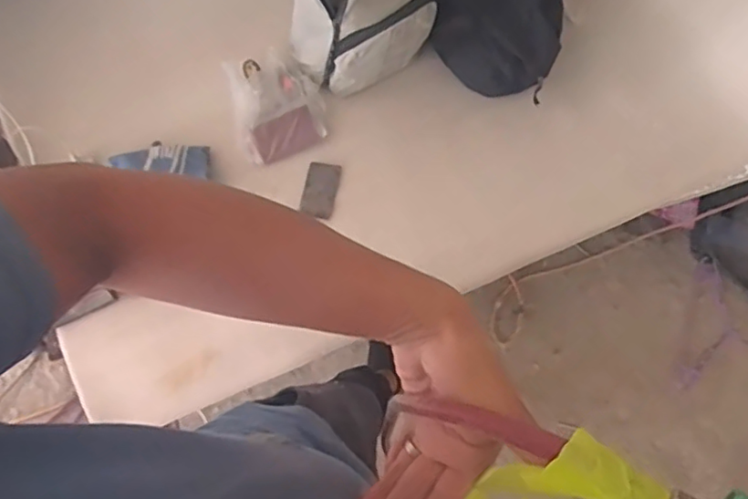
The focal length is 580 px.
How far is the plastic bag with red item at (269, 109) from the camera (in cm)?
114.8
